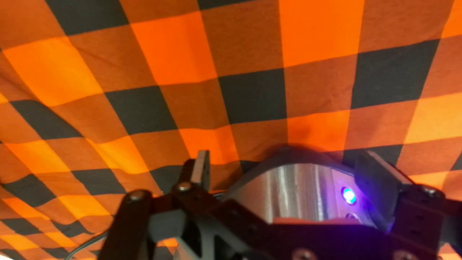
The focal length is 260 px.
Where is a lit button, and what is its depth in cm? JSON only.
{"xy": [348, 195], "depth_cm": 17.0}
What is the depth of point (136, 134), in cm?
20.2
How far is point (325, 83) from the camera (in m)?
0.16
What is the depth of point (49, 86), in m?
0.18
